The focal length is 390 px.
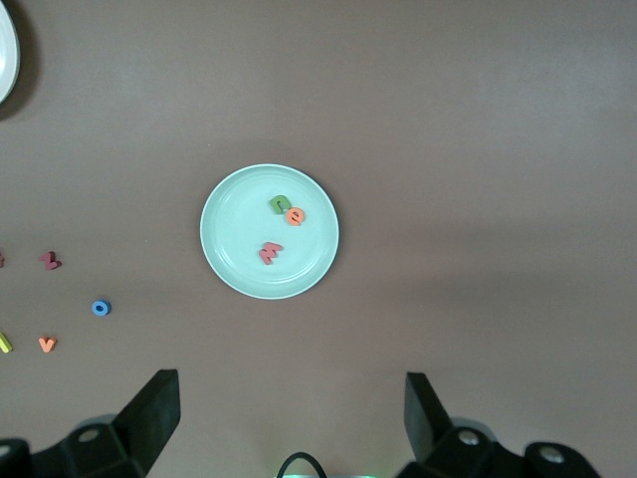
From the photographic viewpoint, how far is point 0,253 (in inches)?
23.07

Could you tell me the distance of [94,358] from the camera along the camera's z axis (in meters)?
0.630

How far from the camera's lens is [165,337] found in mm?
620

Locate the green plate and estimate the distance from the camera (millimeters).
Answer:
(230,270), 579 millimeters

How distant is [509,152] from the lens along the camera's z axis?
0.549 metres

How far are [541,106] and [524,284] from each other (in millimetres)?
264

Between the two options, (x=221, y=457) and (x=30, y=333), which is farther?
(x=221, y=457)

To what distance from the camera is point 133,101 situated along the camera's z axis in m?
0.533

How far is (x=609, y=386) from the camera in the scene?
63.8cm

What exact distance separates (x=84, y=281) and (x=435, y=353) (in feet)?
1.869

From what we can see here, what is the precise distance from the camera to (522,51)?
1.697 ft

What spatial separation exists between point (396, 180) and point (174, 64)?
1.140 ft

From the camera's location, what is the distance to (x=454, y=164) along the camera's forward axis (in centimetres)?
55.4

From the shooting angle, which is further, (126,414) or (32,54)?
(32,54)

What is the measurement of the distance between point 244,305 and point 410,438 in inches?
19.41

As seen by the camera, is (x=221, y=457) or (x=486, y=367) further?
(x=221, y=457)

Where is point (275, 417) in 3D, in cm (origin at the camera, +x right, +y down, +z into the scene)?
(-7.8, 30.3, 65.5)

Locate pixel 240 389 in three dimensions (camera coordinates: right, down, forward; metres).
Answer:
(-0.135, 0.250, 0.643)
